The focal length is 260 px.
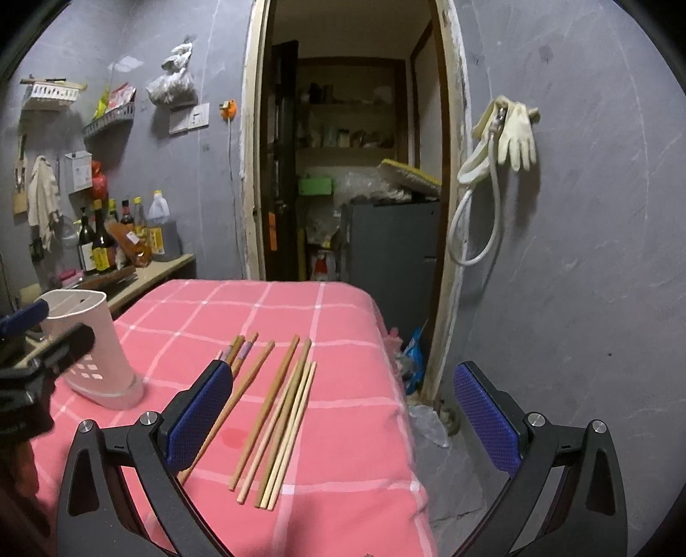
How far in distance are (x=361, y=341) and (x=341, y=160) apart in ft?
6.276

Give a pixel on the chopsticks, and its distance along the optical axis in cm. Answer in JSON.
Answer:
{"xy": [275, 420], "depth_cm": 22.9}

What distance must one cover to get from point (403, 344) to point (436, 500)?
860 mm

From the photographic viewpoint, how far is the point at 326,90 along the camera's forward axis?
1.687 metres

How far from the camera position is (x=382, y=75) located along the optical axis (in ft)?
5.311

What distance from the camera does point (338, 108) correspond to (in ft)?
5.785

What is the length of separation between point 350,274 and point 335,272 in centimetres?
62.3

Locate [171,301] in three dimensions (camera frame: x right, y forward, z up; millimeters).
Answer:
(-333, 442, -31)

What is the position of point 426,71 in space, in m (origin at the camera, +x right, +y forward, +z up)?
(0.567, 1.237, 1.419)

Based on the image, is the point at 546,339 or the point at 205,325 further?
the point at 546,339

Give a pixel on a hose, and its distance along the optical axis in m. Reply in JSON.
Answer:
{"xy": [493, 163], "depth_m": 0.597}

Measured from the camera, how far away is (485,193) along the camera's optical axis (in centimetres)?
72.8

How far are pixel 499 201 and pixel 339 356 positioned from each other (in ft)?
2.194

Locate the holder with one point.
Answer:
(109, 354)

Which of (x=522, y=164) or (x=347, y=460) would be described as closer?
(x=347, y=460)

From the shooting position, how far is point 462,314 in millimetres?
932

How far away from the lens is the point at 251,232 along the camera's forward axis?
0.847 metres

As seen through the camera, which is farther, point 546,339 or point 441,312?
point 441,312

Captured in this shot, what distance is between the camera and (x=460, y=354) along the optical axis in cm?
98.8

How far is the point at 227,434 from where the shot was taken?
207mm
